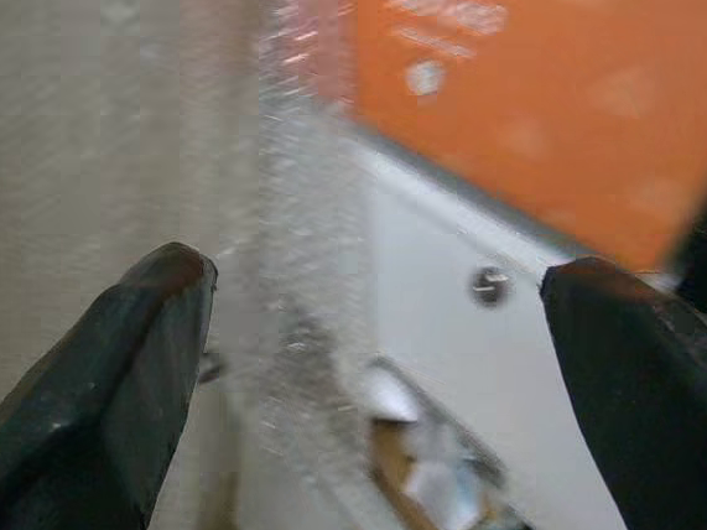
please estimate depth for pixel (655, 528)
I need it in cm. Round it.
7
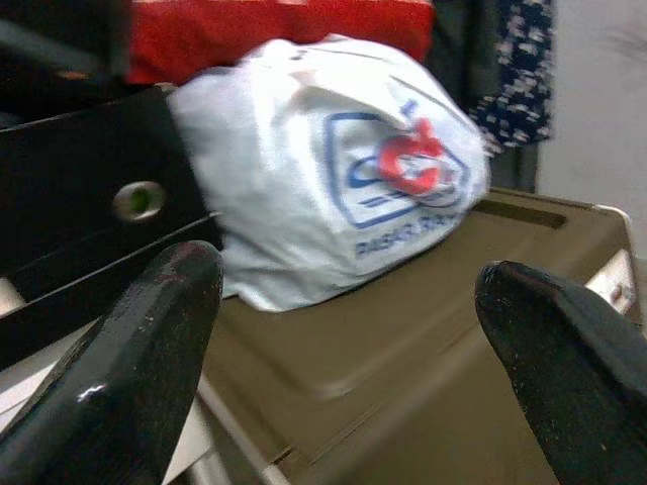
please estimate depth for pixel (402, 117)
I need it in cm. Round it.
35
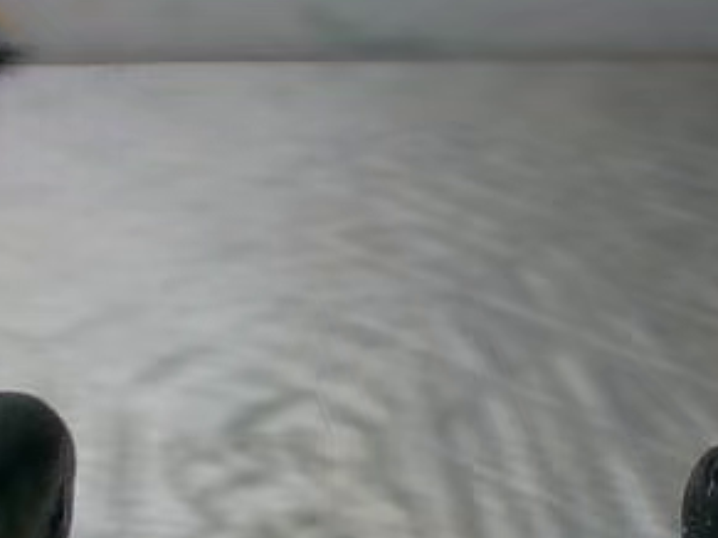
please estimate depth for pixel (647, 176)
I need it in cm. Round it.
108
